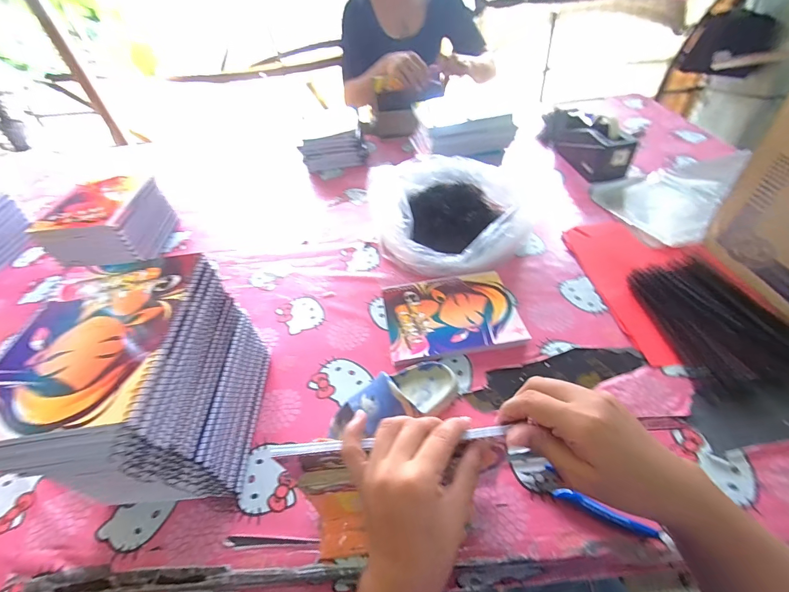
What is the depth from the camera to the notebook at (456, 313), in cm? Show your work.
Edge pixels: (387, 329), (517, 306)
Actual span parallel to the image plane ≈ 20.9 cm
Apparent span = √((517 - 387)² + (329 - 306)²) = 132 px
Focal length ≈ 350 px
Distance = focal length × actual span / apparent span = 350 × 20.9 / 132 = 55.4 cm
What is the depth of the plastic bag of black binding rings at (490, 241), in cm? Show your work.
Edge pixels: (370, 216), (531, 216)
Actual span parallel to the image plane ≈ 29.6 cm
Apparent span = 531 - 370 = 161 px
Distance = focal length × actual span / apparent span = 350 × 29.6 / 161 = 64.3 cm
